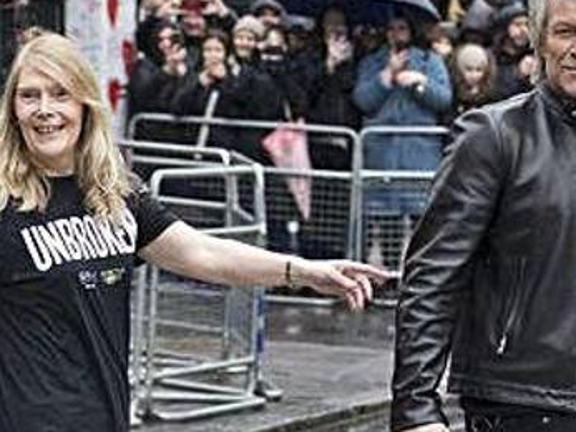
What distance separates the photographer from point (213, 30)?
2126cm

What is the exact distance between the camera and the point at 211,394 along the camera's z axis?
14.9 meters

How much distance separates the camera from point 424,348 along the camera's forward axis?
6751 millimetres

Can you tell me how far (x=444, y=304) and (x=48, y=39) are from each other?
1113 millimetres

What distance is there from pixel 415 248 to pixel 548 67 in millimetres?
499

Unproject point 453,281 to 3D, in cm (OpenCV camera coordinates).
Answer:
(36, 14, 681)

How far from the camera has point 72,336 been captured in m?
6.90

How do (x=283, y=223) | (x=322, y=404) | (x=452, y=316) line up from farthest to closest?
(x=283, y=223), (x=322, y=404), (x=452, y=316)

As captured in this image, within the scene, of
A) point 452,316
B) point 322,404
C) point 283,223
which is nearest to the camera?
point 452,316

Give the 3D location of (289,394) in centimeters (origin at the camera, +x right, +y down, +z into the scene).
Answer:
(1, 90, 1555)

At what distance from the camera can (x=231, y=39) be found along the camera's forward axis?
21187 mm

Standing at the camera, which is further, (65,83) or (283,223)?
(283,223)

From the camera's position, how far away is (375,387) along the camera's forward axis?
15.9 m

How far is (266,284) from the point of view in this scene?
7.30 meters

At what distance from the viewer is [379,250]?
65.6 feet

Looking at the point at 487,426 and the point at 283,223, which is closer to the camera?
the point at 487,426

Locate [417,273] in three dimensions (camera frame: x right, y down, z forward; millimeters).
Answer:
(284, 126, 6828)

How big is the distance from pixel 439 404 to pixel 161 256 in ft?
2.81

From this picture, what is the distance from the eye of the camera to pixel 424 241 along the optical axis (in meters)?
6.87

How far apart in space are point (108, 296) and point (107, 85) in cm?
1390

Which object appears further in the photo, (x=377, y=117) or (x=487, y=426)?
(x=377, y=117)

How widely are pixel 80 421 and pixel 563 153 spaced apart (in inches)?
48.2

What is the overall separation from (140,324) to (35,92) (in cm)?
749
